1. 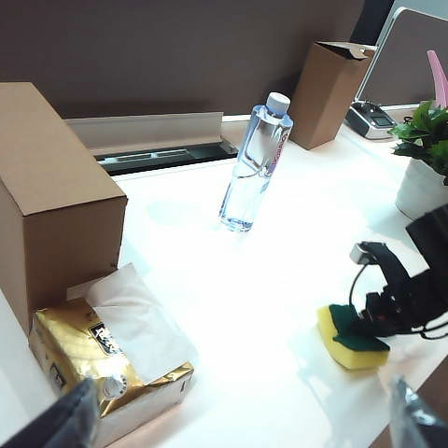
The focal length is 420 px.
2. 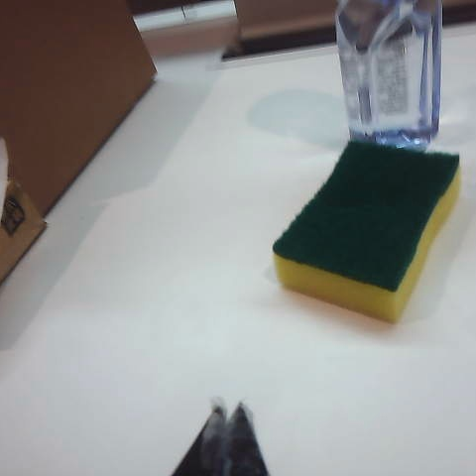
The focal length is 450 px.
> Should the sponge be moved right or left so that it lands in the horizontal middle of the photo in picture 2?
left
